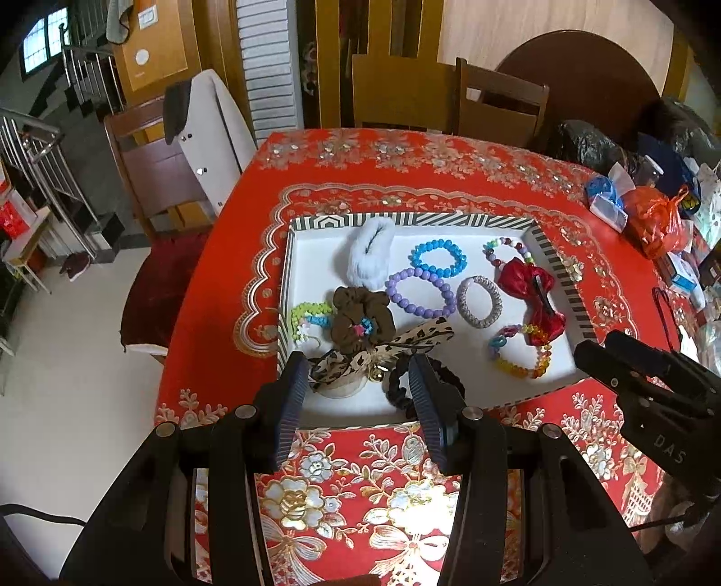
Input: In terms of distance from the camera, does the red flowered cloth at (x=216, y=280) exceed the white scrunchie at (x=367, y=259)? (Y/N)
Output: Y.
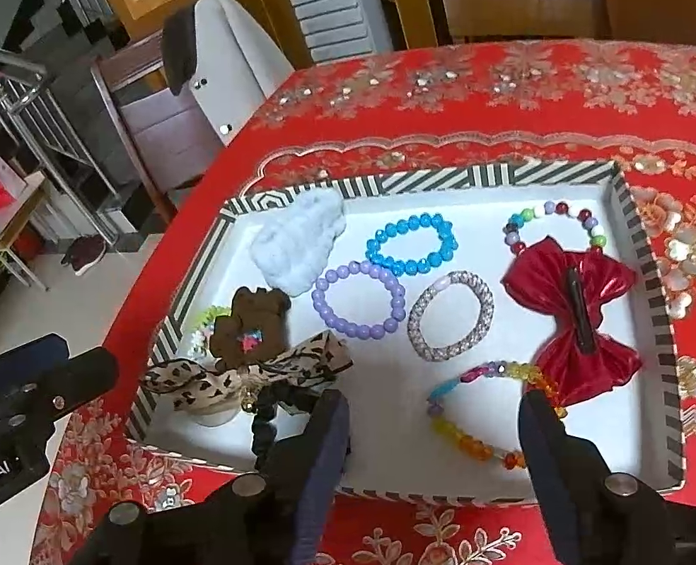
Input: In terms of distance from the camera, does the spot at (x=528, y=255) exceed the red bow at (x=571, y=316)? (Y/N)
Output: Y.
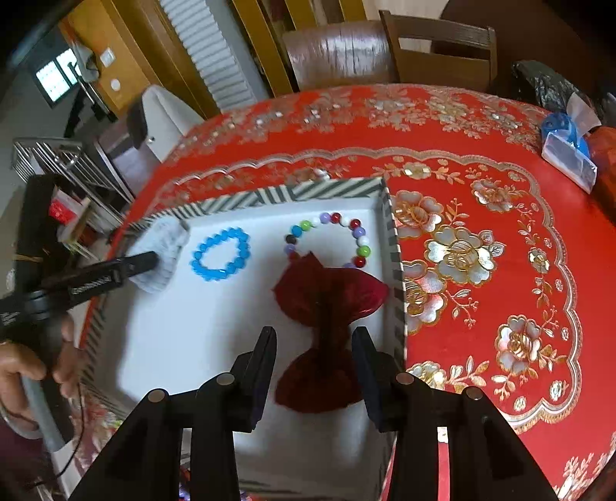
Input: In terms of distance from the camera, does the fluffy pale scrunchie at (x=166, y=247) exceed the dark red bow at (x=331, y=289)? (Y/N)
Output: Y.
